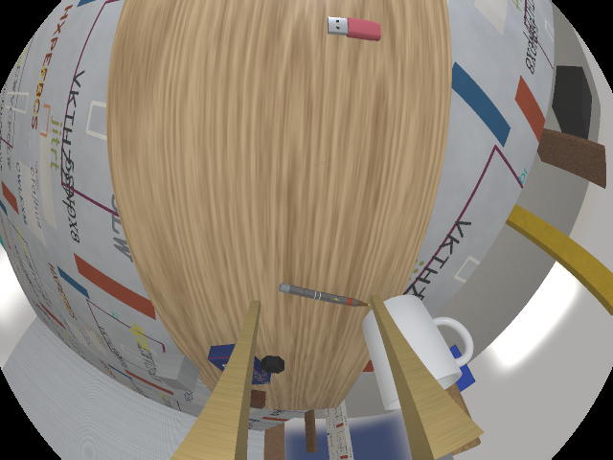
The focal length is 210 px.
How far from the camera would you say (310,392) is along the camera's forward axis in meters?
0.291

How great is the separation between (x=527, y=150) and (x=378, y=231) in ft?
0.663

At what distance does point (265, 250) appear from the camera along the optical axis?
6.08 inches

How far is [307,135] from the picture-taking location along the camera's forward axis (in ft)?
0.392

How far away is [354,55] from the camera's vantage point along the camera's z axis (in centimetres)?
9.6

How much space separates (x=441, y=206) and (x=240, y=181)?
6.08 inches

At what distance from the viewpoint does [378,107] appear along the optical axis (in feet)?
0.368

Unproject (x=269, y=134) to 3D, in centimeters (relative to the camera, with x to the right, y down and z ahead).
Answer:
(-2.3, -5.9, 11.8)

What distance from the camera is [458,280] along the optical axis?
0.187 metres

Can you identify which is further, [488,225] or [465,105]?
[488,225]

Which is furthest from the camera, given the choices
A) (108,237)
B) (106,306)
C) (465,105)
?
(106,306)

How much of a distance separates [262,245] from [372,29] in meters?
0.168

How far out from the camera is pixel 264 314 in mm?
187

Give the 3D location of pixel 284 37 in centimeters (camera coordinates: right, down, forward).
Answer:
(-1.3, -11.8, 8.9)

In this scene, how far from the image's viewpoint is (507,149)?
122 millimetres

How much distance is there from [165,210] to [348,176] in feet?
0.451

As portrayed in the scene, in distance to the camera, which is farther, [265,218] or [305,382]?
[305,382]

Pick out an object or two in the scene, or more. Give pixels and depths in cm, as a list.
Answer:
- cube (178, 372): 20.0 cm
- box (222, 357): 19.3 cm
- plug (354, 28): 8.1 cm
- mug (420, 340): 13.6 cm
- pencil (320, 295): 16.9 cm
- nut (272, 362): 21.4 cm
